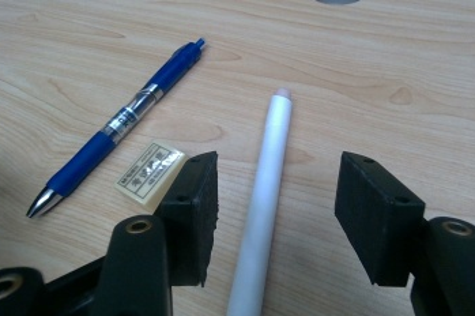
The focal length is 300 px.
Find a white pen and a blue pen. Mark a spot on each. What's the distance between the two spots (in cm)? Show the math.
White pen: pixel (248, 289), depth ≈ 11.5 cm
Blue pen: pixel (70, 176), depth ≈ 15.2 cm
Gap across the image ≈ 10.1 cm
Depth gap = 15.2 − 11.5 = 3.7 cm
Total distance = √(gap across the image² + depth gap²) = √(10.1² + 3.7²) = 10.8 cm
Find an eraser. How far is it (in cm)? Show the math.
Position in the image: (143, 184)
Opposite edges: (133, 199), (169, 148)
Size in the image = √((169 − 133)² + (199 − 148)²) = 62 px
True size ≈ 3.0 cm
Depth = focal length × true size / size in the image = 300 × 3.0 / 62 = 14.5 cm
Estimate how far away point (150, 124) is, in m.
0.177
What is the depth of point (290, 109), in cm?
16.4
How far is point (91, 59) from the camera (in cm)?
21.7
